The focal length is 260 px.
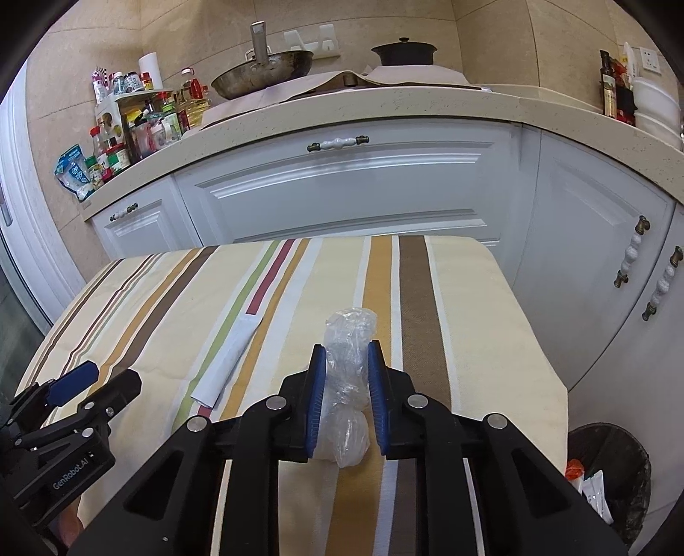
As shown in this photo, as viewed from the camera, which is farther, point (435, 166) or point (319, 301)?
point (435, 166)

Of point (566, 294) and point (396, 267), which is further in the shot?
point (566, 294)

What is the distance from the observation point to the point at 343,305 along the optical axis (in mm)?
221

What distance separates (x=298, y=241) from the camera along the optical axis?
32.1 centimetres

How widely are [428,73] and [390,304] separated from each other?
0.610m

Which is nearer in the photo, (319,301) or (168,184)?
(319,301)

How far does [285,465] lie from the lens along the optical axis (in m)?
0.124

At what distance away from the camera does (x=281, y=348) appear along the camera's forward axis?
0.194 metres

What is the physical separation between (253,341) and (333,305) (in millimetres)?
74

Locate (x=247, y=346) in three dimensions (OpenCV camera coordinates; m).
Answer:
(-0.080, 0.047, 0.200)

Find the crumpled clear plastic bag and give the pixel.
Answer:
(347, 342)

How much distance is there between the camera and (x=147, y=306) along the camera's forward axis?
0.268 meters

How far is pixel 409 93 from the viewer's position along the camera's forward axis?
0.372 meters

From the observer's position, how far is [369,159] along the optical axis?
479 mm

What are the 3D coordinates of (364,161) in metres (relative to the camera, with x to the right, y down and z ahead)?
(0.039, -0.254, 0.481)

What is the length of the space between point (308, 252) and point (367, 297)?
0.105 metres

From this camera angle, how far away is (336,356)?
4.76 inches

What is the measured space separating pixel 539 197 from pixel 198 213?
782 millimetres
